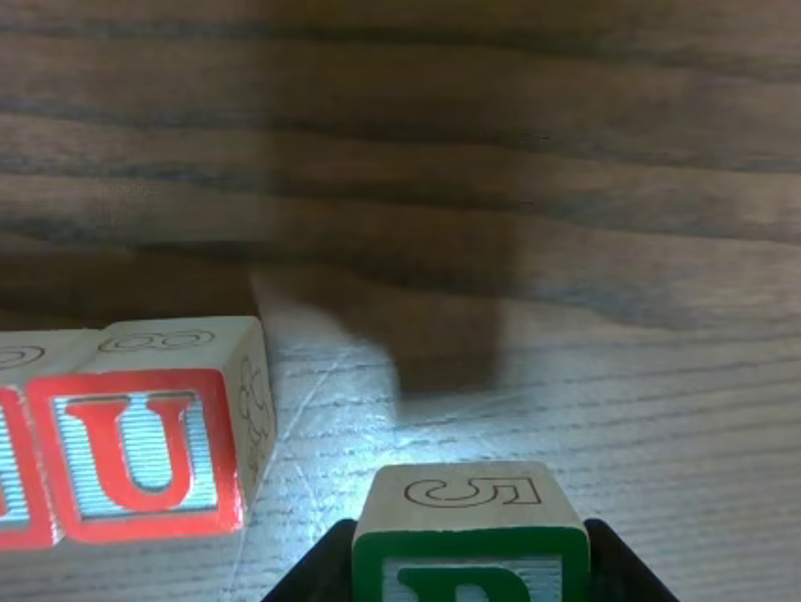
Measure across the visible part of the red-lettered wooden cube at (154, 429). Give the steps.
Physical size ≈ 3.8 cm
Edges: (41, 437), (271, 421)
Size in the image = √((271 − 41)² + (437 − 421)²) = 231 px
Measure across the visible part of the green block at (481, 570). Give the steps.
Physical size ≈ 2.9 cm
Edges: (354, 570), (587, 570)
Size in the image = 587 − 354 = 233 px
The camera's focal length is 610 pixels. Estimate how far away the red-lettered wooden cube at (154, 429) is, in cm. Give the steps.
Depth = focal length × physical size / size in the image = 610 × 3.8 / 231 = 10.0 cm
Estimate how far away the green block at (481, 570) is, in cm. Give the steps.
Depth = focal length × physical size / size in the image = 610 × 2.9 / 233 = 7.6 cm
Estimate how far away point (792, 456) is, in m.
0.148
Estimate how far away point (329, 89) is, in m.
0.112
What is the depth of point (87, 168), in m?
0.111
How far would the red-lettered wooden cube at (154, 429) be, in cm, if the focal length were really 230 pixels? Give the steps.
Depth = focal length × physical size / size in the image = 230 × 3.8 / 231 = 3.8 cm
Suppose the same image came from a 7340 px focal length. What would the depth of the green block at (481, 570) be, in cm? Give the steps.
Depth = focal length × physical size / size in the image = 7340 × 2.9 / 233 = 91.4 cm
